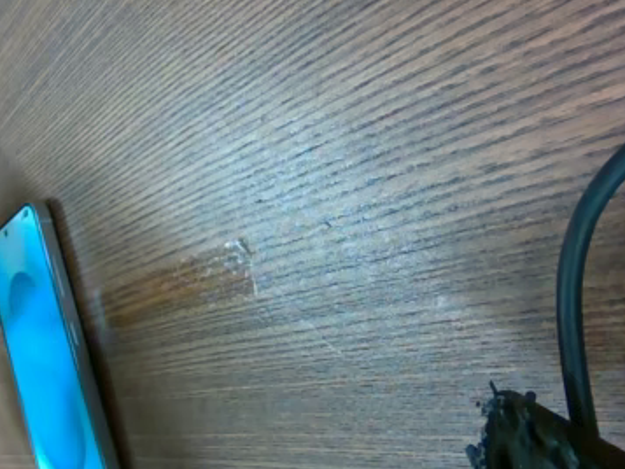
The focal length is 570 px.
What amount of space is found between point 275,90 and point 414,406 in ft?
0.287

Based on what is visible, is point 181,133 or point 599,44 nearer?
point 599,44

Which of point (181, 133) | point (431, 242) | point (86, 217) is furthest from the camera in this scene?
point (86, 217)

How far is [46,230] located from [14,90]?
0.071m

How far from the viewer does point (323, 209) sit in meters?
0.150

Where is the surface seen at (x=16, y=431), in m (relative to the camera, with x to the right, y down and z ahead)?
(-0.154, 0.104, 0.280)

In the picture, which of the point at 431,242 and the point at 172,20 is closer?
the point at 431,242

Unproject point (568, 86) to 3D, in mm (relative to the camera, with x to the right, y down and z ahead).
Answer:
(47, -28, 115)

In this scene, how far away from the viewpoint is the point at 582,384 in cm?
11.2

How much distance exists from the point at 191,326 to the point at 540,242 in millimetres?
110

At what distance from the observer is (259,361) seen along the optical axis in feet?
0.557

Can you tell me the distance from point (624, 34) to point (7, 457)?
32.5 cm

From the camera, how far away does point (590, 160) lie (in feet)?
0.375

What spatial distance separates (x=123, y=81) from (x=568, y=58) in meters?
0.140

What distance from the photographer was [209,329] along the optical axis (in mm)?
181

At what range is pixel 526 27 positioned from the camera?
11.7cm

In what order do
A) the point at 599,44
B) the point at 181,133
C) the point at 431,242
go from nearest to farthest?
the point at 599,44 → the point at 431,242 → the point at 181,133

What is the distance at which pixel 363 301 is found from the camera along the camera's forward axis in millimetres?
147

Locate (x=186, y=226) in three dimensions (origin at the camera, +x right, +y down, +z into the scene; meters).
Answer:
(-0.041, -0.002, 0.182)

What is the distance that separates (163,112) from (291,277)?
71 millimetres

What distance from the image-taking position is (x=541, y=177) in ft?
0.392

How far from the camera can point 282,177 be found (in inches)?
6.16
